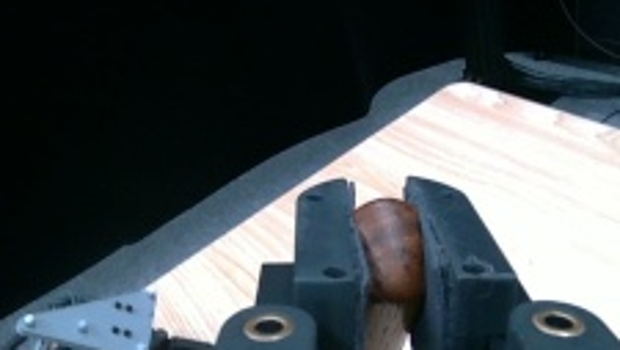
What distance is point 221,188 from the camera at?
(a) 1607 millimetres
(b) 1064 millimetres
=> (a)
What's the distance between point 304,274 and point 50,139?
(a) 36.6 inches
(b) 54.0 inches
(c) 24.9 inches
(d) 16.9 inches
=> (b)
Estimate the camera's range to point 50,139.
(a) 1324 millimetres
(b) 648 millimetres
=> (a)
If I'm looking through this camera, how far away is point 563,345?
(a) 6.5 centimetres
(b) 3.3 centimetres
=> (a)
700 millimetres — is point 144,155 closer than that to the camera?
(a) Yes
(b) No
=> (b)
